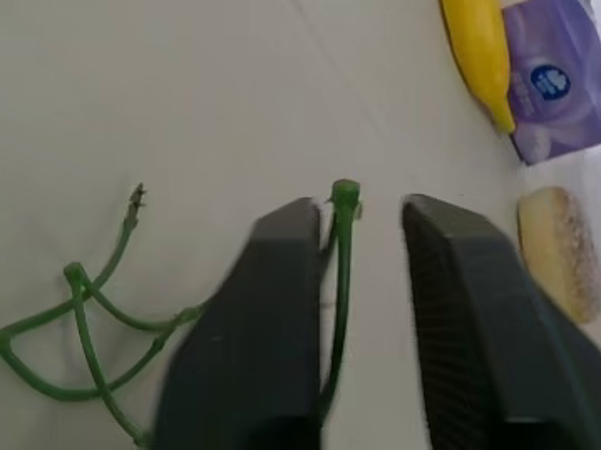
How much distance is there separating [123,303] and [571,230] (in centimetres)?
35.6

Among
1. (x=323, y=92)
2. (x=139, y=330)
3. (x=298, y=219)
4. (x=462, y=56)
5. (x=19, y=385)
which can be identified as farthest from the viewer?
(x=462, y=56)

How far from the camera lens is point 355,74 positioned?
26.5cm

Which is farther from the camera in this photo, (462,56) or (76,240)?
(462,56)

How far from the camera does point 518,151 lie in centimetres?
47.3

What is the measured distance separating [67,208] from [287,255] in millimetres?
71

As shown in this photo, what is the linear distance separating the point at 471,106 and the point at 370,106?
0.15 m

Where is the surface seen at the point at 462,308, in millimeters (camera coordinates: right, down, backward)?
(17, 9, -70)

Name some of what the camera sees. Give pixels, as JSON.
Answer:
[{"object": "single stem", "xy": [340, 271]}]

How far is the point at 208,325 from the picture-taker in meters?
0.07

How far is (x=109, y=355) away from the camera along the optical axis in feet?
0.43

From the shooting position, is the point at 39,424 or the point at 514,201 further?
the point at 514,201

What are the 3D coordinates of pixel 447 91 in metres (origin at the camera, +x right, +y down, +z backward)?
(0.083, -0.075, -0.365)

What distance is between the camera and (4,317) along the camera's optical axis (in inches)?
4.51

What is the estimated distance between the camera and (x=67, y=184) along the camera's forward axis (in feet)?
0.43

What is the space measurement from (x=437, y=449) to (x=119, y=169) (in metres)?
0.09

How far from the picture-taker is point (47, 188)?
0.418 ft

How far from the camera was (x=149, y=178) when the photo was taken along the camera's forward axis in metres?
0.15
